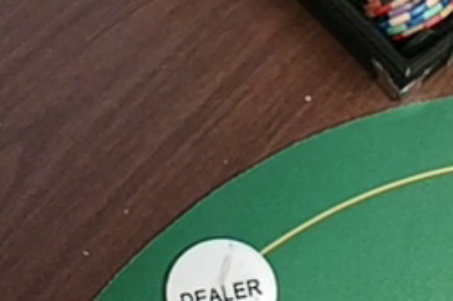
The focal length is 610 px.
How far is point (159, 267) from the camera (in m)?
0.252
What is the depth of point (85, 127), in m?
0.288
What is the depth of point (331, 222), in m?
0.264
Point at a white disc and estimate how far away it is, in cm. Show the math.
Position in the image: (219, 283)
Edges: (166, 292), (277, 292)
Span in pixels = 277 − 166 = 111 px
Actual span ≈ 4.7 cm
Depth = focal length × actual span ÷ span in pixels = 610 × 4.7 ÷ 111 = 25.8 cm
